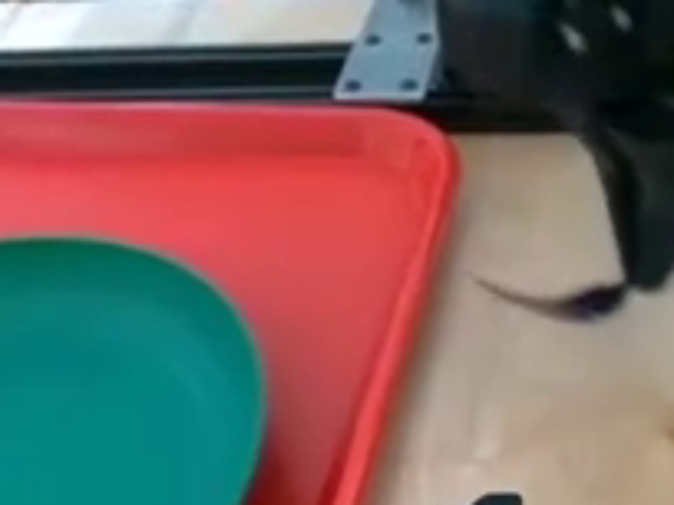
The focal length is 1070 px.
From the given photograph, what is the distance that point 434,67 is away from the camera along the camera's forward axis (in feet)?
2.004

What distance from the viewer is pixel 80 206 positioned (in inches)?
23.64

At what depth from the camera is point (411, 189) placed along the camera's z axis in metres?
0.551

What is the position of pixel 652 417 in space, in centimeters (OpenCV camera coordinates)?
(12.3, 6.4, 40.1)

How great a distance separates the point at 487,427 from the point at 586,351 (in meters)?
0.058

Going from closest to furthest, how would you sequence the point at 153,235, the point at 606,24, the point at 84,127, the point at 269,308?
1. the point at 606,24
2. the point at 269,308
3. the point at 153,235
4. the point at 84,127

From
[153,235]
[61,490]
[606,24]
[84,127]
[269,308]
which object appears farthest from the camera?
[84,127]

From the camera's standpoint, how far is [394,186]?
1.839ft

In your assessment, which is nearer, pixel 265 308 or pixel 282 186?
pixel 265 308

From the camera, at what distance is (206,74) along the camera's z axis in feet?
2.204

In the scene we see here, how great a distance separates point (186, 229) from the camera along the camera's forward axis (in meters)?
0.566

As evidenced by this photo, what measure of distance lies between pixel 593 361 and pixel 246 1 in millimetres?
409

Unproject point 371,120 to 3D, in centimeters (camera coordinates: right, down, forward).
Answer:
(2.0, -6.8, 57.4)

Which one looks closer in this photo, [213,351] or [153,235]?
[213,351]

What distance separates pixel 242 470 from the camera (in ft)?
1.228

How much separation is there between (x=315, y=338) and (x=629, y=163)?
0.167 metres

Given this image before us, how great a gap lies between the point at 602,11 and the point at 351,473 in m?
0.180

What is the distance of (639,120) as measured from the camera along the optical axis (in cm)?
35.3

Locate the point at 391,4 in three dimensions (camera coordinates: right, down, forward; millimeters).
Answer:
(37, -151, 683)

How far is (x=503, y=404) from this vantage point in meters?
0.424

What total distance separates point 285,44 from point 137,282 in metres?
0.246

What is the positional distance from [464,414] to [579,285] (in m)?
0.090

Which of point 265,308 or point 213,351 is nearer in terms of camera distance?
point 213,351
